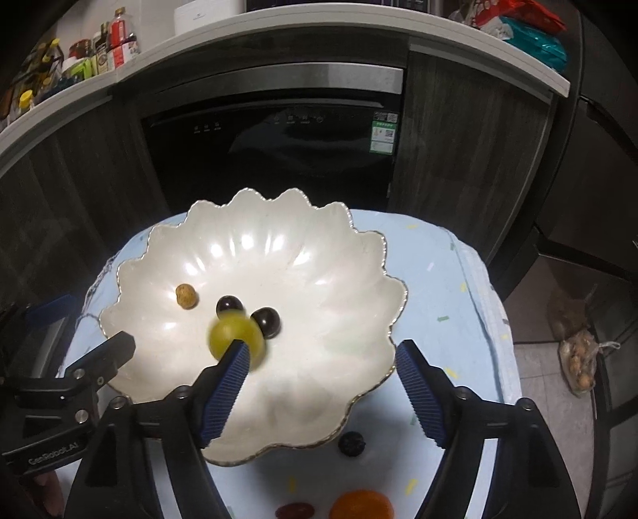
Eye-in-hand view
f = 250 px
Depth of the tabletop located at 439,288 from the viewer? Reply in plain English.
Close to 26.5 centimetres.
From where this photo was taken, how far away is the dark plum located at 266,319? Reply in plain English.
Estimated at 21.3 centimetres.
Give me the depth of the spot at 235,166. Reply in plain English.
About 48.6 centimetres.
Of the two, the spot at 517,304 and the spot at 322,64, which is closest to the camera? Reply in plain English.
The spot at 322,64 is nearer the lens.
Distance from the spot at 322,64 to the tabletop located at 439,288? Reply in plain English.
I get 39.8 centimetres.
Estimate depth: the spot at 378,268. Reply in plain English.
It's 21.8 centimetres away.
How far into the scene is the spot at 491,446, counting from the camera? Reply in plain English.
Around 14.2 centimetres.
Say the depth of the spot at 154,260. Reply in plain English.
Looks like 23.5 centimetres.
